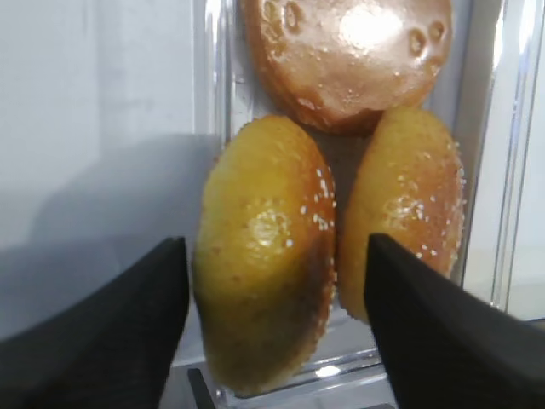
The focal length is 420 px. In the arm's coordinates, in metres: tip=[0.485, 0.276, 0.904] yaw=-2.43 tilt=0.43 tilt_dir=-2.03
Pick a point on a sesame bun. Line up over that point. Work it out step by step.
Sesame bun: pixel (263, 255)
Where the gripper would land: (277, 281)
Offset right in the picture: about -0.008 m
Offset up in the picture: about 0.014 m
Picture right, in the arm's axes = (cos(yaw), sin(yaw)) = (cos(-2.43), sin(-2.43)) = (-0.757, -0.653)
Picture up, in the arm's axes = (-sin(yaw), cos(yaw)) = (0.653, -0.757)
Move = offset right * picture right + offset up * picture up = -0.008 * (-0.757, -0.653) + 0.014 * (0.653, -0.757) = (0.015, -0.005) m
Target = tip + move = (0.485, 0.276) + (0.015, -0.005) = (0.500, 0.271) m
Distance to move = sqrt(0.015^2 + (-0.005)^2) = 0.016 m
Lined up to begin with (within 0.02 m)? 0.016 < 0.02, so yes
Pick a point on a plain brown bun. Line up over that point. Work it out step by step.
Plain brown bun: pixel (349, 50)
Where the gripper would land: (277, 281)
Offset right in the picture: about 0.055 m
Offset up in the picture: about 0.071 m
Picture right, in the arm's axes = (cos(yaw), sin(yaw)) = (cos(-2.43), sin(-2.43)) = (-0.757, -0.653)
Picture up, in the arm's axes = (-sin(yaw), cos(yaw)) = (0.653, -0.757)
Move = offset right * picture right + offset up * picture up = 0.055 * (-0.757, -0.653) + 0.071 * (0.653, -0.757) = (0.005, -0.090) m
Target = tip + move = (0.485, 0.276) + (0.005, -0.090) = (0.490, 0.186) m
Distance to move = sqrt(0.005^2 + (-0.090)^2) = 0.090 m
Lined up to begin with (within 0.02 m)? 0.090 >= 0.02, so no
